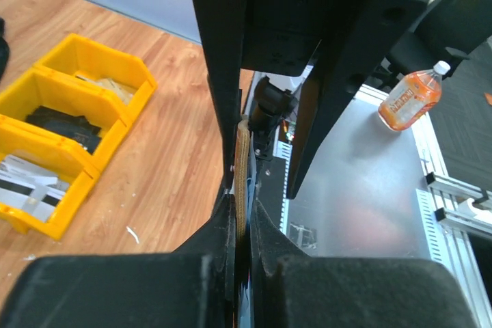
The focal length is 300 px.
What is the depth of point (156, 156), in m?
0.560
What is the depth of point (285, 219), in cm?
57.0
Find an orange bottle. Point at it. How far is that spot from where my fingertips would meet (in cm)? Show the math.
Where the fingertips would meet: at (245, 203), depth ≈ 14.9 cm
Orange bottle: at (415, 95), depth ≈ 75.0 cm
Forward = object depth − fingertip depth = 75.0 − 14.9 = 60.1 cm
Right of the fingertips ≈ 43.3 cm
Down from the fingertips ≈ -20.2 cm
Total distance = √(forward² + right² + down²) = √(60.1² + 43.3² + (-20.2)²) = 76.8 cm
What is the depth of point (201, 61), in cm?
76.0
